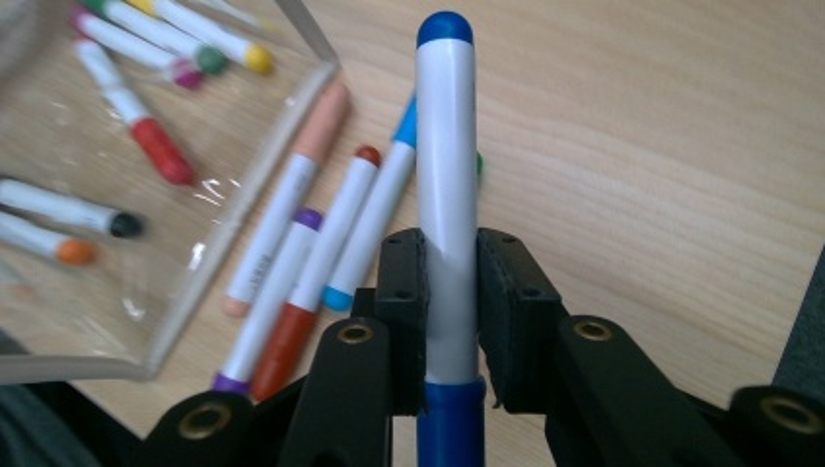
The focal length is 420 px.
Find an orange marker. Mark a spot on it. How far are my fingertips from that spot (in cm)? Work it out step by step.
Where the fingertips would meet: pixel (445, 258), depth ≈ 11.2 cm
Orange marker: pixel (316, 137), depth ≈ 22.4 cm
Ahead = object depth - fingertip depth = 22.4 - 11.2 = 11.2 cm
Right of the fingertips ≈ -5.9 cm
Down from the fingertips ≈ -5.8 cm
Straight-line distance = √(ahead² + right² + down²) = √(11.2² + (-5.9)² + (-5.8)²) = 13.9 cm
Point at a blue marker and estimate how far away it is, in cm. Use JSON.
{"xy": [450, 423], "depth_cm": 9.7}
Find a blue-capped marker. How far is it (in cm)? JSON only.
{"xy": [357, 257], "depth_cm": 20.5}
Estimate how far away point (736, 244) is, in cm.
19.5
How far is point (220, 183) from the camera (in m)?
0.24
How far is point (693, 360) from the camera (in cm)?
18.6
